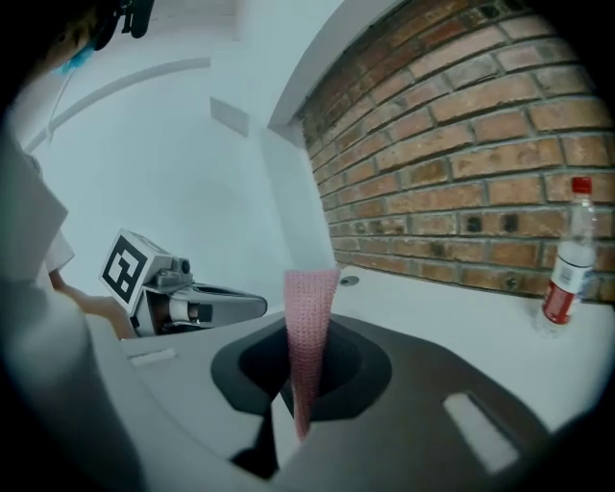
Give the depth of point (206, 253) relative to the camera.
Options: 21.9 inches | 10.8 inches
21.9 inches

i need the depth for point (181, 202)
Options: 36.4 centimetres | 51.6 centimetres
51.6 centimetres

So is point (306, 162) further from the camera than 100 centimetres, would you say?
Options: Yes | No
No

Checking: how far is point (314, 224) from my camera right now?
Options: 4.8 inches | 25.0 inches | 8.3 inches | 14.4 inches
25.0 inches

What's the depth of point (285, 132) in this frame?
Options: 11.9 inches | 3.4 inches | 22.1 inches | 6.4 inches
22.1 inches

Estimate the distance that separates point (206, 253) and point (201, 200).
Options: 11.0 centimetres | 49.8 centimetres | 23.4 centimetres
23.4 centimetres

